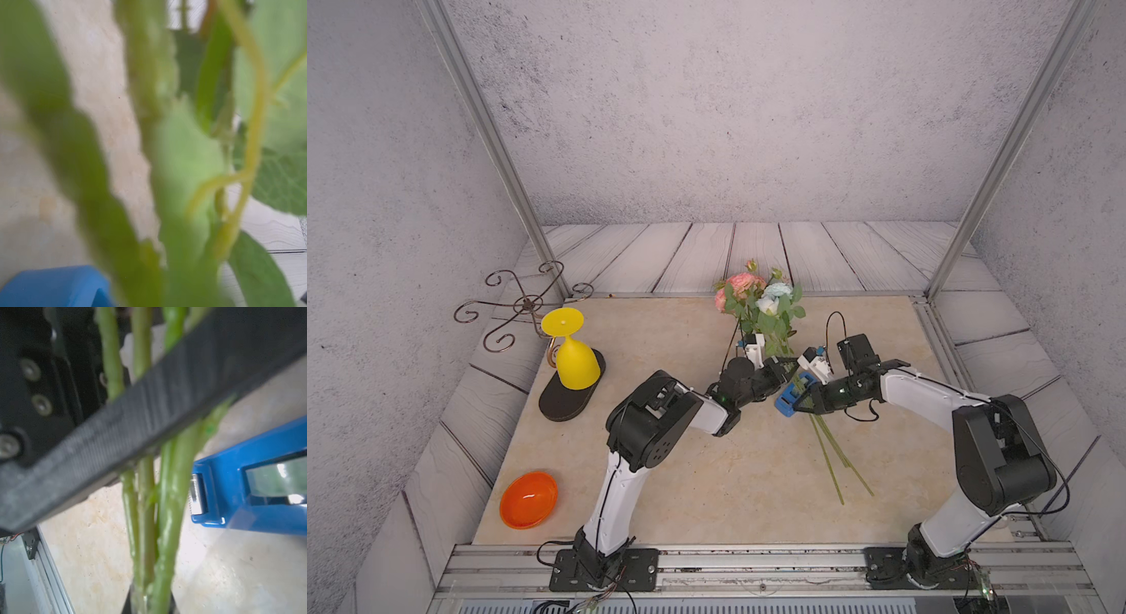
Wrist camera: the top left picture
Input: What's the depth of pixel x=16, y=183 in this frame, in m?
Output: 0.171 m
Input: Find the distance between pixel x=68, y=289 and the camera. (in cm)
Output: 12.9 cm
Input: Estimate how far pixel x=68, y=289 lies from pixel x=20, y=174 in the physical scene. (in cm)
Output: 7.8 cm
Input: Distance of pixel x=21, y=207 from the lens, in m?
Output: 0.170 m
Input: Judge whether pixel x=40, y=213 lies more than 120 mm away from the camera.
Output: yes
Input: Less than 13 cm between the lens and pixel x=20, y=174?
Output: no
